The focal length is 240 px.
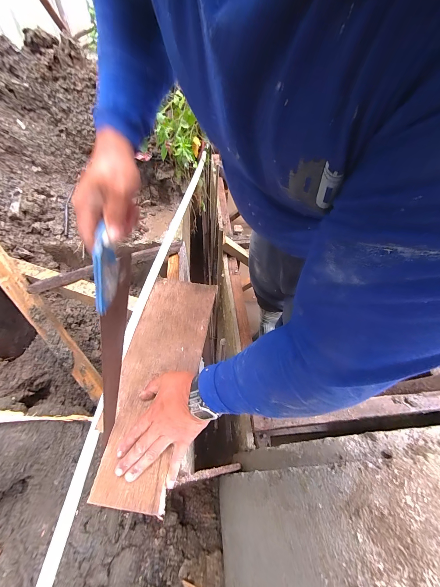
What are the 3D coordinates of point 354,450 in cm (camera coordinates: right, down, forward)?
(25.7, 29.9, 45.0)

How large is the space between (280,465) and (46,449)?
1.701ft

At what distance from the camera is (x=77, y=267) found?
0.837m

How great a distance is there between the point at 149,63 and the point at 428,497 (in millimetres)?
734

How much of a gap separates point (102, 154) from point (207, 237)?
85.4 centimetres

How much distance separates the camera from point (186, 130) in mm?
747

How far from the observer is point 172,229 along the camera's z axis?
67.8cm

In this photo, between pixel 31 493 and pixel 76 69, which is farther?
pixel 76 69

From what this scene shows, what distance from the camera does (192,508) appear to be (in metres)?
0.730

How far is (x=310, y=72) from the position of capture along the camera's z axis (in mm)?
109

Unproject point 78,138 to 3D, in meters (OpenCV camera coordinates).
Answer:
(-0.487, -0.532, 0.812)

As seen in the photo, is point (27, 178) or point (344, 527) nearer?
point (344, 527)

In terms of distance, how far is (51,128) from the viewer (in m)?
0.813

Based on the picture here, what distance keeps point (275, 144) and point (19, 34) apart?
2.087 m

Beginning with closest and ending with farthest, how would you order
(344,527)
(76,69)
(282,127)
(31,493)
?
(282,127) < (344,527) < (31,493) < (76,69)

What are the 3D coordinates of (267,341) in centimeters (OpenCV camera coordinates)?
(5.6, 5.7, 27.9)

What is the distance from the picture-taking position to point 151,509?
1.171ft

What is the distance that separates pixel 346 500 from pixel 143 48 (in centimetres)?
71.5

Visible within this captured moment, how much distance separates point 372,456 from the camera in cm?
43.1

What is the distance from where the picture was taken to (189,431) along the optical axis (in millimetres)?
393

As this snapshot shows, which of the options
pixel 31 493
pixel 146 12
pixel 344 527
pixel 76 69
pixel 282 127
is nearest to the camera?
pixel 282 127

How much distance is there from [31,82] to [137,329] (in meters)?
0.905

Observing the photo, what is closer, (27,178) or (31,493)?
(31,493)
